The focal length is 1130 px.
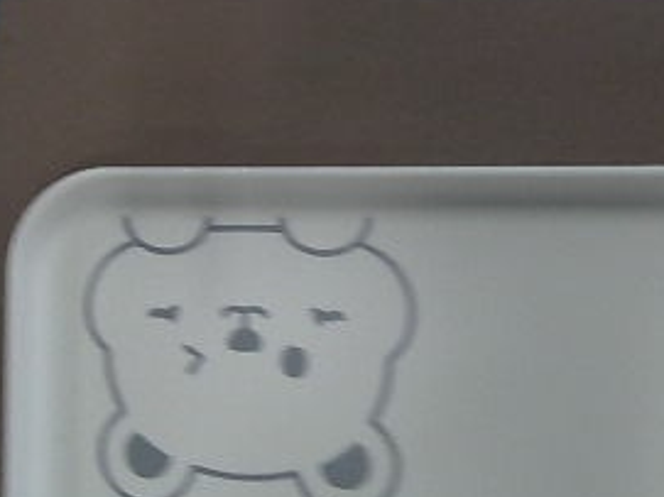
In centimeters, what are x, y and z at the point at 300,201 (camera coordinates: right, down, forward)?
(-1.0, -1.4, 34.8)

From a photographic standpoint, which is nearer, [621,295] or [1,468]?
[621,295]

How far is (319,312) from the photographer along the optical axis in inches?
13.66

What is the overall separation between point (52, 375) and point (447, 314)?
0.411ft

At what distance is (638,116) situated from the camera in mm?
339

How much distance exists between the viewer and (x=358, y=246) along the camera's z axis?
34.6cm

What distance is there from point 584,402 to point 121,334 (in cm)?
14.1

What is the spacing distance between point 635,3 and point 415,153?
0.252 feet

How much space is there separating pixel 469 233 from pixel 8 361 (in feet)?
0.49

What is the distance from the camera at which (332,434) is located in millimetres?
345

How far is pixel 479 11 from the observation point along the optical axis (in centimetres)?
34.7

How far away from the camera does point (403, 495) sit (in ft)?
1.12

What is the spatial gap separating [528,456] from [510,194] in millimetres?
77

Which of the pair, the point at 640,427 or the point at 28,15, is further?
the point at 28,15

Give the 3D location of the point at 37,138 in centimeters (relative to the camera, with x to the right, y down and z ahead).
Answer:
(-9.6, -3.6, 36.3)

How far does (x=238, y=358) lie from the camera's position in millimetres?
349

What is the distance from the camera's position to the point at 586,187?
337 millimetres

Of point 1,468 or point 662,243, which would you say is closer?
point 662,243

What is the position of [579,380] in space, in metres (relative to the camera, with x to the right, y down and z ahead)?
(0.071, 0.038, 0.336)

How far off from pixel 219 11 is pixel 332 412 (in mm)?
131

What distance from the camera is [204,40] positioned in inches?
14.07
